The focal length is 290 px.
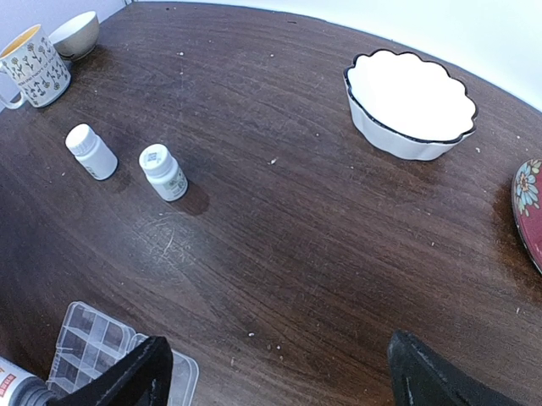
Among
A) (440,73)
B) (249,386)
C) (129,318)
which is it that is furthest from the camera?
(440,73)

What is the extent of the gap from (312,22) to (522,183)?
37.4 cm

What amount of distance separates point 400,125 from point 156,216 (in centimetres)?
25.4

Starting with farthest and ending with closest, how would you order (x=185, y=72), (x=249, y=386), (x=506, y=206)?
(x=185, y=72) > (x=506, y=206) > (x=249, y=386)

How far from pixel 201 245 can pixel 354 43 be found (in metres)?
0.340

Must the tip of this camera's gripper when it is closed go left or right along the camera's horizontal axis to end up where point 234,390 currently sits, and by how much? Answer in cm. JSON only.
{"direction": "left", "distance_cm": 3.1}

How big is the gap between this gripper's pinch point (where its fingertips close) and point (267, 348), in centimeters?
10.8

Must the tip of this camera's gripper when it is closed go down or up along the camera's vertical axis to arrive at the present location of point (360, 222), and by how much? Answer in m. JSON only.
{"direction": "up", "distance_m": 0.037}

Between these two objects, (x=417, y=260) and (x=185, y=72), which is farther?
(x=185, y=72)

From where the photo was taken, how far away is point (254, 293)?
0.207 m

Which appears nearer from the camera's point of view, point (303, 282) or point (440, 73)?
point (303, 282)

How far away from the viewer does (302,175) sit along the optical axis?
254 mm

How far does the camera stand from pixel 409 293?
19.7 cm

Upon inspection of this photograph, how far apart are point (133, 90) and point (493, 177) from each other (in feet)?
1.477

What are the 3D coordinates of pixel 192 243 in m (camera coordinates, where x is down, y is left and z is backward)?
(0.035, 0.068, -0.230)

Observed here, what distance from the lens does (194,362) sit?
18.3 centimetres

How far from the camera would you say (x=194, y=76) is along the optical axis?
0.339 metres

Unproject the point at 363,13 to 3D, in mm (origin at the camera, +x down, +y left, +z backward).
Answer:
(-301, -142, -380)

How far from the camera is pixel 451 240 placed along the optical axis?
21.4cm

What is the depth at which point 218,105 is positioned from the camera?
0.307 m

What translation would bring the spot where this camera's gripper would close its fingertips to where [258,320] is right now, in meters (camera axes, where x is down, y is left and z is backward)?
(0.033, 0.014, -0.105)

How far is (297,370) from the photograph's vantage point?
7.00 inches

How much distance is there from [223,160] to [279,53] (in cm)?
18.8

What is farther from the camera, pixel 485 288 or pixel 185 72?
pixel 185 72

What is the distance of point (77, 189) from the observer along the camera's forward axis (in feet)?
0.870

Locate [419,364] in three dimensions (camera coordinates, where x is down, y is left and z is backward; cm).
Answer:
(4.8, -4.2, -6.7)

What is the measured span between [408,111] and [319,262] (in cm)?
19.1
